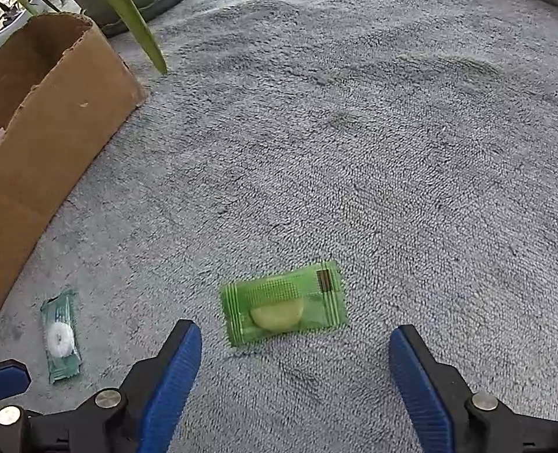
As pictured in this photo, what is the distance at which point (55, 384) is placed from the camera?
0.477 ft

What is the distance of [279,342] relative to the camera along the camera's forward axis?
12.9cm

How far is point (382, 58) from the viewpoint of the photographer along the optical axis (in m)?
0.172

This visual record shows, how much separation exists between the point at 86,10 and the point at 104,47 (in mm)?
153

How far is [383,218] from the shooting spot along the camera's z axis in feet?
0.452

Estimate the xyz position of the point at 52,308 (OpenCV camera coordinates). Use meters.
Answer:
(-0.119, 0.042, 0.158)

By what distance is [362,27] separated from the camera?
18.6 cm

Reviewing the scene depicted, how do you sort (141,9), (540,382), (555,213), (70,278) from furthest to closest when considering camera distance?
(141,9) > (70,278) > (555,213) > (540,382)

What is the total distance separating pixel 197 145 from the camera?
0.178 metres

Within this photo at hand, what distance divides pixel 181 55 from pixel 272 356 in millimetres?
196

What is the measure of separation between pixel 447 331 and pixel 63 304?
176 millimetres

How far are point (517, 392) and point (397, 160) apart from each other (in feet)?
0.348

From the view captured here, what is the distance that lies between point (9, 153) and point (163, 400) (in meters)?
0.147

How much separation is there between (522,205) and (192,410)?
158 mm

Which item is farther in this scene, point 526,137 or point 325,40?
point 325,40

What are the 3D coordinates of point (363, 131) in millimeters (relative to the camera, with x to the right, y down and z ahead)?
(38, -44, 156)

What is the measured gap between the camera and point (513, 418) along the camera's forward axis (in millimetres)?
61

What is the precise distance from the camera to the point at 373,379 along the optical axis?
115 mm

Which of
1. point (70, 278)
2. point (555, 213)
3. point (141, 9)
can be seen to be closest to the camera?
point (555, 213)

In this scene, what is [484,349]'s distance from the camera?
0.108m

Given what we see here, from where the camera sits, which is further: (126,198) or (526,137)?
(126,198)

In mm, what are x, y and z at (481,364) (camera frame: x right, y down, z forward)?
(72, 49, 106)
